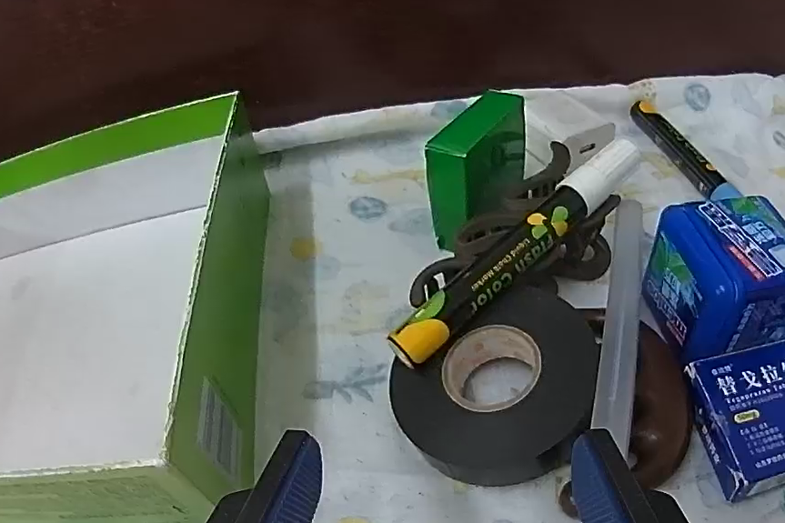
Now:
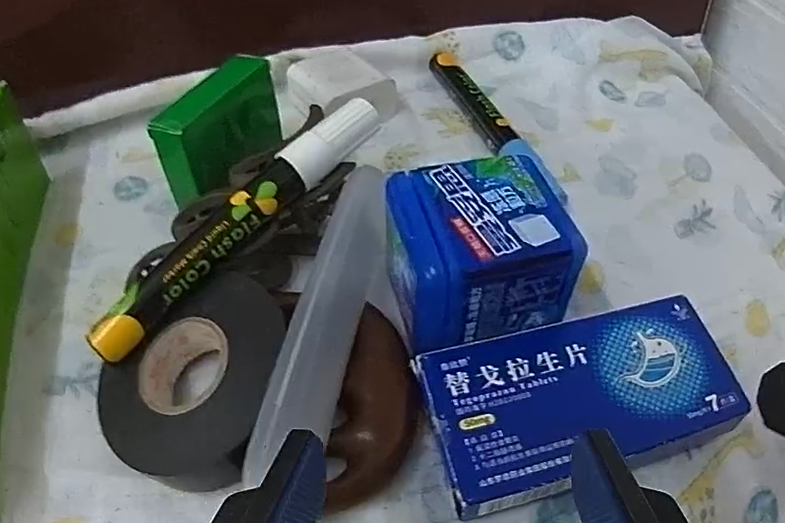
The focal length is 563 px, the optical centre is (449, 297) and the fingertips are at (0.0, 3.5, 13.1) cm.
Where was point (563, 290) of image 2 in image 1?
out of view
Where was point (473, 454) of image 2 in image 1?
[748, 442]
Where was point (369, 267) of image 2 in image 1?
[638, 288]
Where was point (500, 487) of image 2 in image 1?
[770, 468]
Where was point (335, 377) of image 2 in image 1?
[632, 381]
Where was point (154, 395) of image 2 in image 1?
[457, 396]
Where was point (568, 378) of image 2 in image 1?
out of view
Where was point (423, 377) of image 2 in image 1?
[698, 381]
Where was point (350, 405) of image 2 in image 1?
[639, 406]
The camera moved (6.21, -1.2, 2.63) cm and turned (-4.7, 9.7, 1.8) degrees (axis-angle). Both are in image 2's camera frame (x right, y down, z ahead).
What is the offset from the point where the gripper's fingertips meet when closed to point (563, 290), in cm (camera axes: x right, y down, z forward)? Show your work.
In image 1: out of view, so can't triangulate
Estimated depth ≈ 16.7 cm
Right of the camera = (x − centre x) × depth / focal length = (563 − 449) × 16.7 / 563 = 3.4 cm
Down from the camera = (y − centre y) × depth / focal length = (290 − 297) × 16.7 / 563 = -0.2 cm
From the fingertips = (right, down, depth) − fingertips = (3.4, -0.2, 16.7) − (0.0, 3.5, 13.1) = (3.4, -3.7, 3.6) cm
Is that point where the fingertips would close? no
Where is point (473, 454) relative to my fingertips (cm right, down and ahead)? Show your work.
In image 1: (748, 442)
Lens distortion: too large to triangulate
Estimated depth ≈ 14.8 cm
Right of the camera = (x − centre x) × depth / focal length = (473 − 449) × 14.8 / 563 = 0.6 cm
Down from the camera = (y − centre y) × depth / focal length = (454 − 297) × 14.8 / 563 = 4.1 cm
From the fingertips = (right, down, depth) − fingertips = (0.6, 4.1, 14.8) − (0.0, 3.5, 13.1) = (0.6, 0.6, 1.7) cm
Is that point where the fingertips would close? maybe
